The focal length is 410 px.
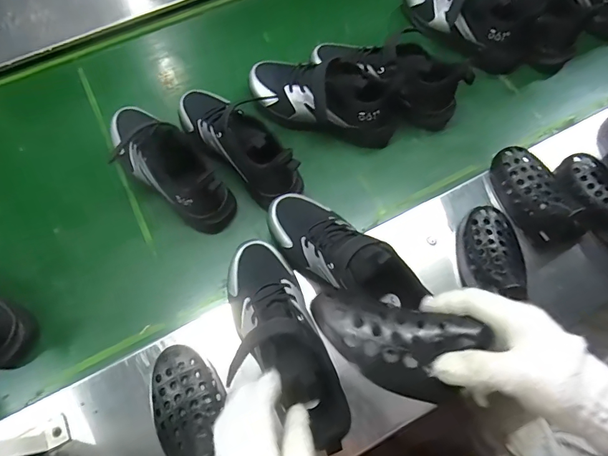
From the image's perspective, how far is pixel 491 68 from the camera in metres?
0.750

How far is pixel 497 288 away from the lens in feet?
1.698

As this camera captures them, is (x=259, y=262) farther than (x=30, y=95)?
No

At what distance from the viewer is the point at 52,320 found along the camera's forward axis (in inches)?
22.14

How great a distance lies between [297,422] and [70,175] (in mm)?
546

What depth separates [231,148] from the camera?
1.922ft

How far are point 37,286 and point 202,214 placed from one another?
0.261m

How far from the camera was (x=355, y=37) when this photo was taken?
30.70 inches

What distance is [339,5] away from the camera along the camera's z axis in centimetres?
82.2

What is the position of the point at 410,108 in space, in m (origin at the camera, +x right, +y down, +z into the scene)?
(0.173, -0.196, 0.677)

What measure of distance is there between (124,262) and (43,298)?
0.116 m

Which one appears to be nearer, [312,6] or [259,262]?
[259,262]

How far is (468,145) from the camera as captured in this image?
756 mm

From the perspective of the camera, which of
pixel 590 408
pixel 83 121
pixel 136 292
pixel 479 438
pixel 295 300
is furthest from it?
pixel 479 438

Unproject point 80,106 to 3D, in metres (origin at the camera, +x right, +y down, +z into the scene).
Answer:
(-0.390, -0.210, 0.695)

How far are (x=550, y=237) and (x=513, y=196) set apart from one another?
78mm

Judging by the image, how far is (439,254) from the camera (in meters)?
0.590

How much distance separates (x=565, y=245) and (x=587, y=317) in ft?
0.775

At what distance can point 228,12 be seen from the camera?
76.1cm

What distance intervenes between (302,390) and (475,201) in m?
0.391

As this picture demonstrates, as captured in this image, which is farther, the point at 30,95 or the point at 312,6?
the point at 312,6

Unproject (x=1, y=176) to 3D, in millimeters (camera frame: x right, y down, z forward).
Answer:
(-493, -83, 646)

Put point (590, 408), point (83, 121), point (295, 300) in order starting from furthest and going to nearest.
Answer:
point (83, 121), point (295, 300), point (590, 408)
